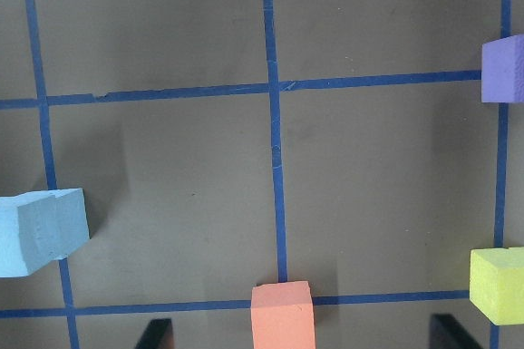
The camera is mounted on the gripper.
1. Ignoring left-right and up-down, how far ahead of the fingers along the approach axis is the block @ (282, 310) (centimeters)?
About 24.1 centimeters
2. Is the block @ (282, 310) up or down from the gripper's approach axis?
Down
